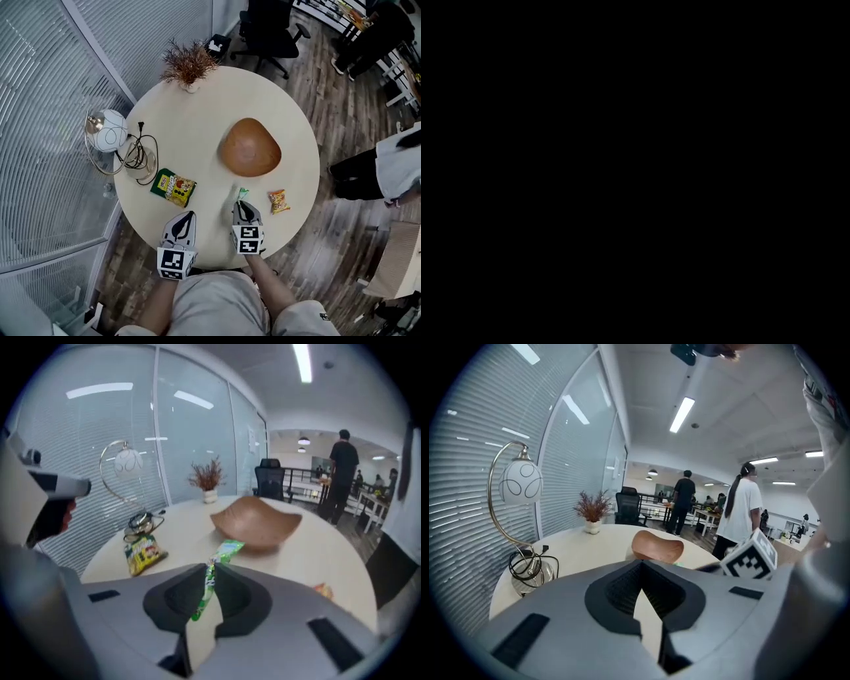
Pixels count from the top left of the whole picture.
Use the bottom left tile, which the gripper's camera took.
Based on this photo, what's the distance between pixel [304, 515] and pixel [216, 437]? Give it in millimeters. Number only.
1111
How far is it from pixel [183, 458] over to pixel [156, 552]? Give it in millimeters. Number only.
777
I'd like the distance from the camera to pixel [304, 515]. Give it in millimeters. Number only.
364
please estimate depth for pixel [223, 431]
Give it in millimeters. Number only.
1010
